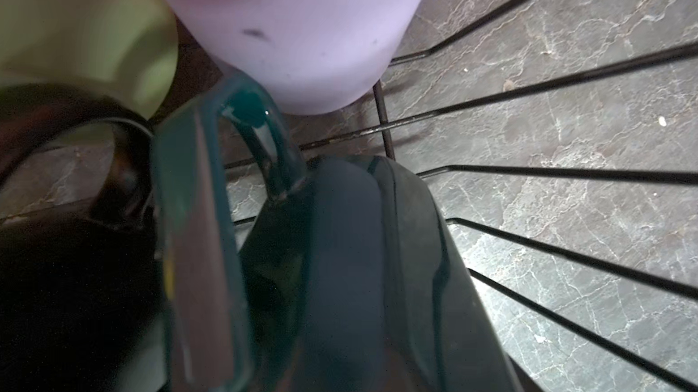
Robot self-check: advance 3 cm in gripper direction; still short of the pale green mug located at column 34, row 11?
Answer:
no
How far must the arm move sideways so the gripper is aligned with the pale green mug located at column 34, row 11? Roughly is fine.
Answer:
About 0.07 m left, I think.
